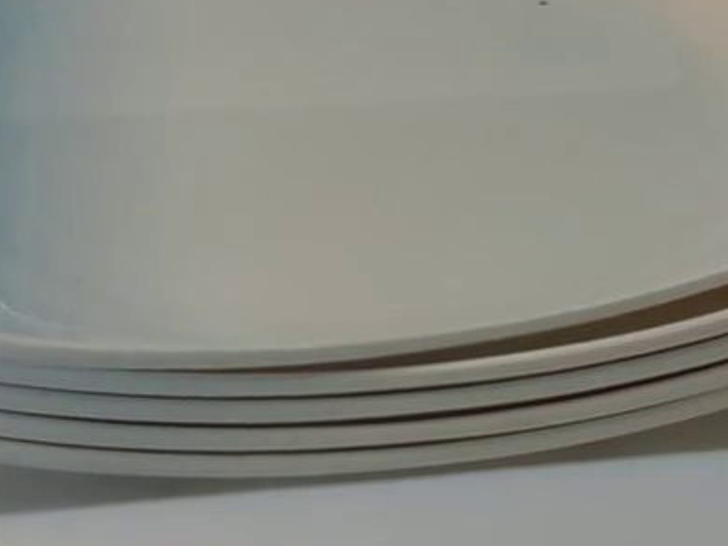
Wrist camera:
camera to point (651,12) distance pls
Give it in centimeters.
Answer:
43.4 centimeters
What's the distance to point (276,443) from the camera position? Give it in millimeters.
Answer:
332 millimeters
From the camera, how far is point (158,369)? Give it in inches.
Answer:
12.6 inches
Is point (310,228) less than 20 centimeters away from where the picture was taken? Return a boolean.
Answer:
False
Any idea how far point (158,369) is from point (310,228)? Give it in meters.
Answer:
0.058 meters
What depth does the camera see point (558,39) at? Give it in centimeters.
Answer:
43.6 centimeters
